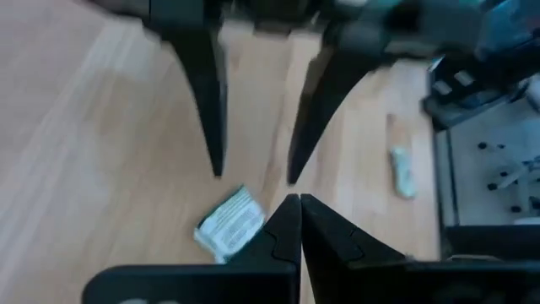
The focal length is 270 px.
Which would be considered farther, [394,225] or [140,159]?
[394,225]

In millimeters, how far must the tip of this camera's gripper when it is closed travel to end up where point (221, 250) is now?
79

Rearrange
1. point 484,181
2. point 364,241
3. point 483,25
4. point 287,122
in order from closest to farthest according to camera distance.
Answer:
point 364,241
point 483,25
point 287,122
point 484,181

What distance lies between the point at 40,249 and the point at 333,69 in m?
0.160

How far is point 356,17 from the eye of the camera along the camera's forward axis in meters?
0.119

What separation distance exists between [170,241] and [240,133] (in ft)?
0.296

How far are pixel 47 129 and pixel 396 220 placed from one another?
0.289m

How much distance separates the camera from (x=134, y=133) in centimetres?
16.8

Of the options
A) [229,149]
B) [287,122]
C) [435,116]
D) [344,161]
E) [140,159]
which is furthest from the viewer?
[435,116]

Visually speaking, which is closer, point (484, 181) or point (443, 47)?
point (443, 47)

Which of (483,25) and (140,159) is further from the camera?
(140,159)

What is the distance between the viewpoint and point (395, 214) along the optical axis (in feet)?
0.906

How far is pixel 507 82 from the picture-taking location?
0.557 metres

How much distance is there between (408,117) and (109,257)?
348mm

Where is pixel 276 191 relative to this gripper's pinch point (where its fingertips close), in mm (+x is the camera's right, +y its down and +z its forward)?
(-7, 9, 100)

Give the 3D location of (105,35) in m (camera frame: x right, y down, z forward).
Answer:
(-0.108, -0.077, 0.176)

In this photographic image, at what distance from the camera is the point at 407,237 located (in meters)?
0.276

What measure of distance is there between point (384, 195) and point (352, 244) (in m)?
0.231

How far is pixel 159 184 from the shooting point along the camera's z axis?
16.6 centimetres

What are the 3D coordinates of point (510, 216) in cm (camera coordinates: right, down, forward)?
(242.2, 62.5, 274.1)

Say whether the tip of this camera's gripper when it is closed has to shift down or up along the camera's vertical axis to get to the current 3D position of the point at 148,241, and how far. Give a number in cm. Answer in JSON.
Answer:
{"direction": "down", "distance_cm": 3.0}

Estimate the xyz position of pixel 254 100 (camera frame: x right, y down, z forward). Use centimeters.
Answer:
(-1.4, -4.4, 22.4)

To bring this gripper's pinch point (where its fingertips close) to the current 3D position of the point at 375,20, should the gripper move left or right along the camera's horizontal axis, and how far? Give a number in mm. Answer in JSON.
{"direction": "right", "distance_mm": 35}

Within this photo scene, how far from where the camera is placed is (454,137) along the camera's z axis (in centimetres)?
262.3

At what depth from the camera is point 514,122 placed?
3.507m

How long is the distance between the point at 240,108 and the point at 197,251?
10.9cm

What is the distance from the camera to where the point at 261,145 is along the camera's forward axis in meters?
0.214
